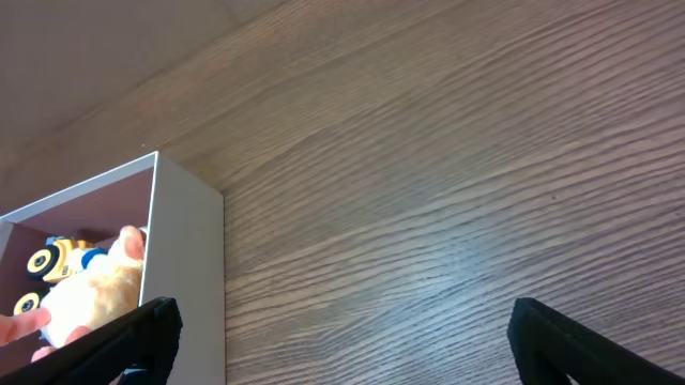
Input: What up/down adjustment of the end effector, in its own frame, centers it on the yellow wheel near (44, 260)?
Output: down: 12.7 cm
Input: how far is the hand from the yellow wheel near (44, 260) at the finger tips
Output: roughly 37.1 cm
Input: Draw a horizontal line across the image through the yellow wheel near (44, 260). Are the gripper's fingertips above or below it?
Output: below
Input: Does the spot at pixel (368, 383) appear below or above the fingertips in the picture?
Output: below
